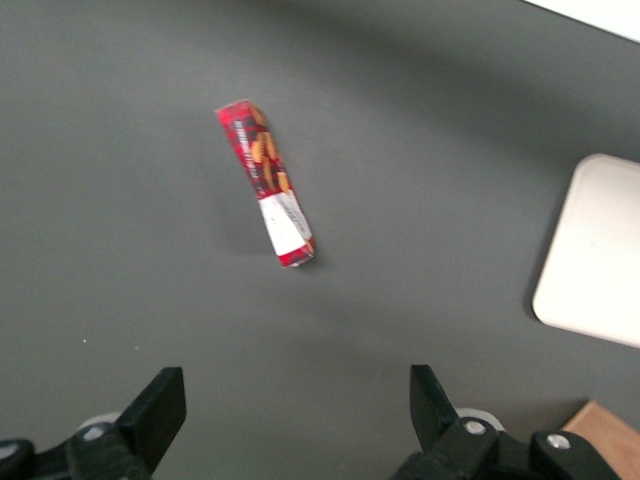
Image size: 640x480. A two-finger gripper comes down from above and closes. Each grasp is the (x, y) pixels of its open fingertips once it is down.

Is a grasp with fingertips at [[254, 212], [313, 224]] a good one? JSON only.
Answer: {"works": true}

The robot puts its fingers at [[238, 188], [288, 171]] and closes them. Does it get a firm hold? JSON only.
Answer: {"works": true}

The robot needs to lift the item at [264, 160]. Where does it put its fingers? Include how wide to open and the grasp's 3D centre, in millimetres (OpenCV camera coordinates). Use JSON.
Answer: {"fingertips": [[244, 204], [293, 183]], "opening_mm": 69, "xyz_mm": [-70, -67, 505]}

